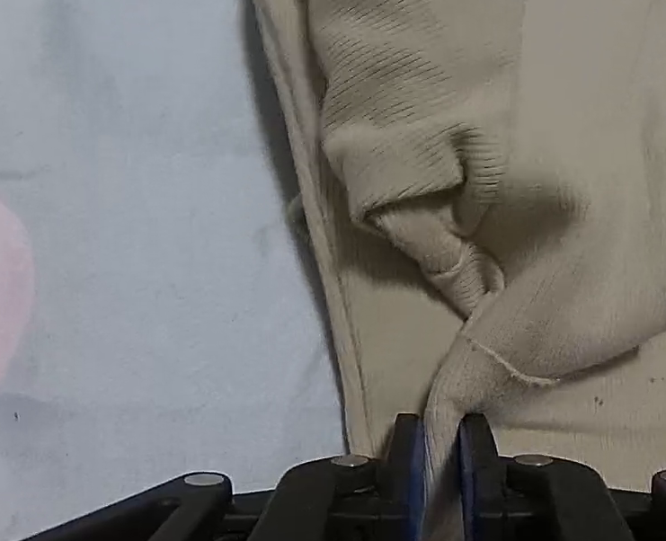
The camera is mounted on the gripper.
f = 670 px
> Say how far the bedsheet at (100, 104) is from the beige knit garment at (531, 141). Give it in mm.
124
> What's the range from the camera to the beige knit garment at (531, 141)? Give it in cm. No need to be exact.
16
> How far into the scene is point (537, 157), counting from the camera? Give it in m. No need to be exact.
0.16
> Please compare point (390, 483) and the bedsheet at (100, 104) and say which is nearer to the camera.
point (390, 483)
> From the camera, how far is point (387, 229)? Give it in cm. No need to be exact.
16
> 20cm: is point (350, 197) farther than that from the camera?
No.
